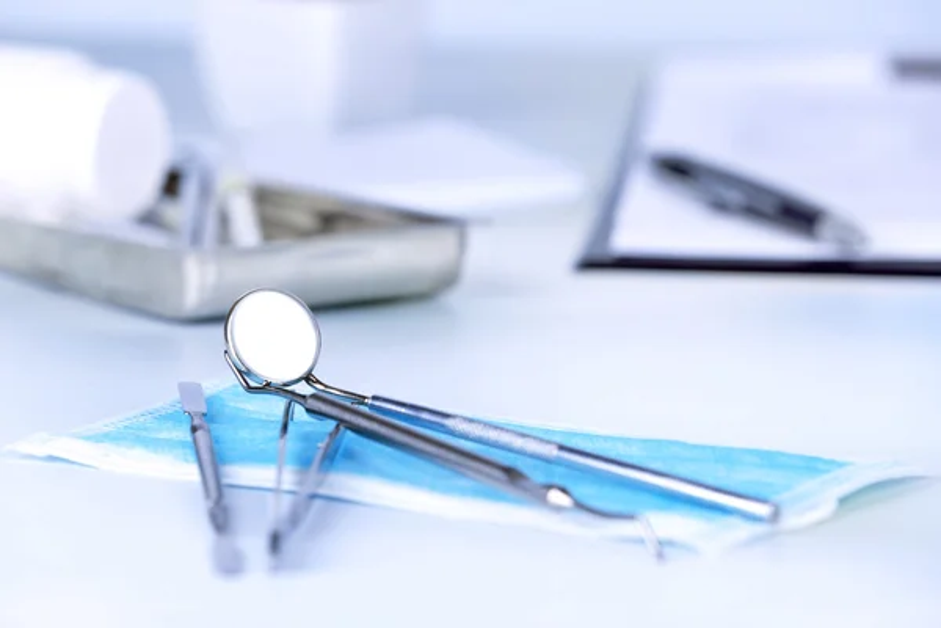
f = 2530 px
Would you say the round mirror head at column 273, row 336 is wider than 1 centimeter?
Yes.
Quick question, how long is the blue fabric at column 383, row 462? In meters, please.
0.182
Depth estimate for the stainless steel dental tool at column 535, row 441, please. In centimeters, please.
59.4
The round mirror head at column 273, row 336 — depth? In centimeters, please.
63.0
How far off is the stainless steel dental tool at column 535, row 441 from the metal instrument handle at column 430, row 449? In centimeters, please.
2.5
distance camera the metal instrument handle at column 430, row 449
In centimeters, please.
58.8
